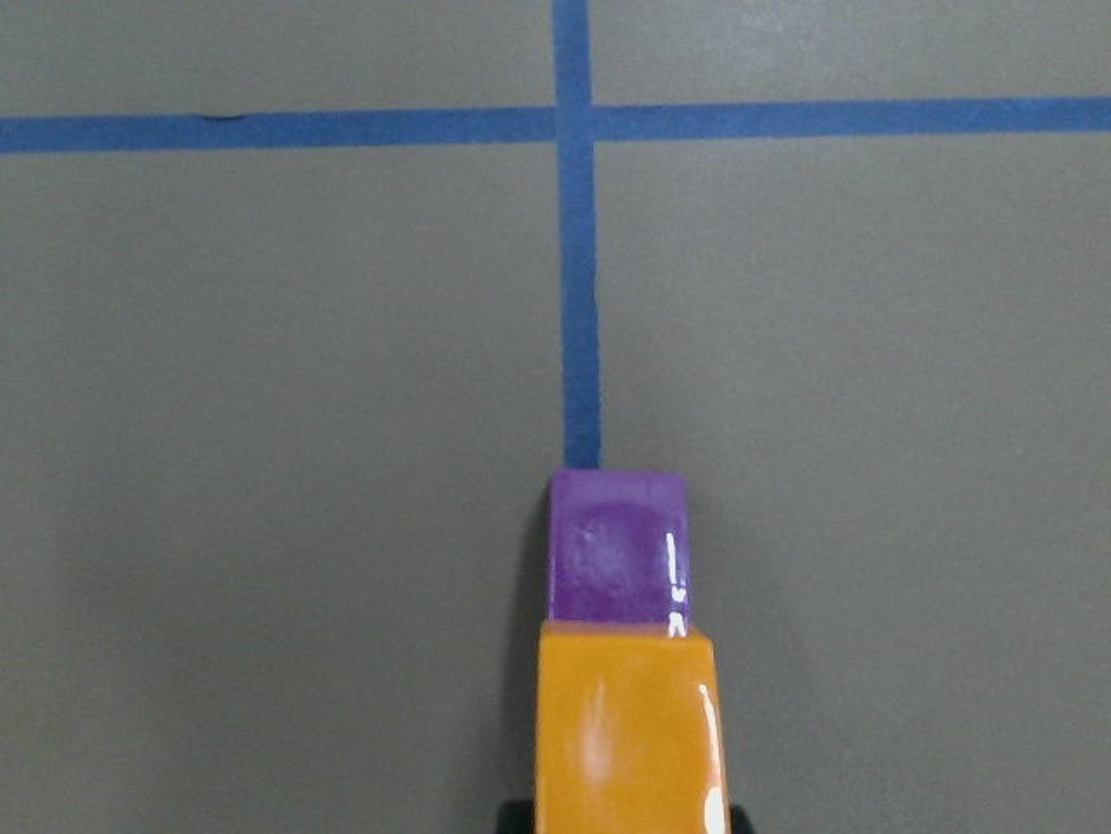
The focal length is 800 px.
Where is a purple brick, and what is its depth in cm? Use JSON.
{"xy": [617, 548], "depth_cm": 17.9}
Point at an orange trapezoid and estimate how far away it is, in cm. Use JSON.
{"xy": [625, 728], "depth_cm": 14.5}
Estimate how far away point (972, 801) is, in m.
0.202
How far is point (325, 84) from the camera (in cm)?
21.9
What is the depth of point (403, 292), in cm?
21.3
